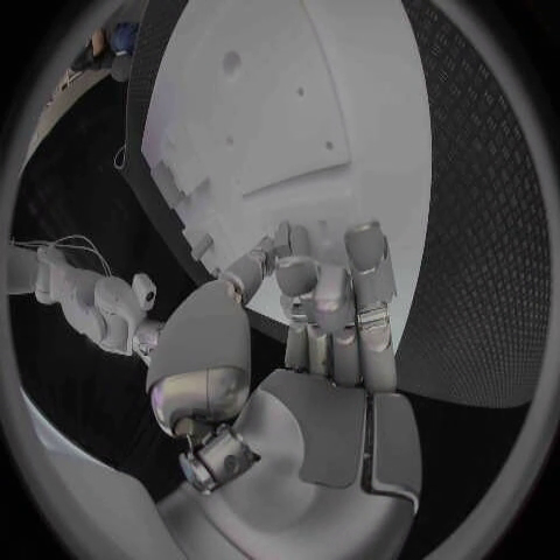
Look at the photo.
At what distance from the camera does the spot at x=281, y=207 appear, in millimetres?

Roughly 129 millimetres.

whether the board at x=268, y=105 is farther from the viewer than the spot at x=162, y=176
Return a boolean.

False

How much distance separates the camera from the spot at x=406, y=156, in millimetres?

Roughly 67 millimetres.

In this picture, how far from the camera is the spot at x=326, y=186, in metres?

Roughly 0.107 metres.

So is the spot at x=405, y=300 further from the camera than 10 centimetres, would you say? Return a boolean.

True

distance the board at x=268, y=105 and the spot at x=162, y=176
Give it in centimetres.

Roughly 18.2 centimetres.

